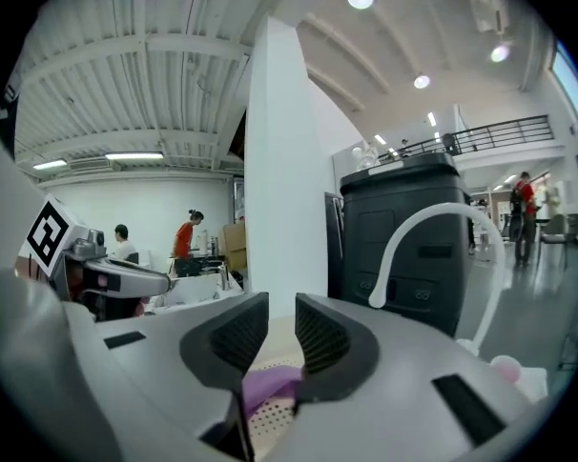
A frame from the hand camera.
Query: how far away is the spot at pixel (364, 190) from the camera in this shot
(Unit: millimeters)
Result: 561
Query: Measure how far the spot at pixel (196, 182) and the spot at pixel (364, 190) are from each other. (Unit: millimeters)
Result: 3891
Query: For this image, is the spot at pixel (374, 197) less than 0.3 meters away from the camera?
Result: No.
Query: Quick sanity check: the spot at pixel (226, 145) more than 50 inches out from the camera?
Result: Yes.
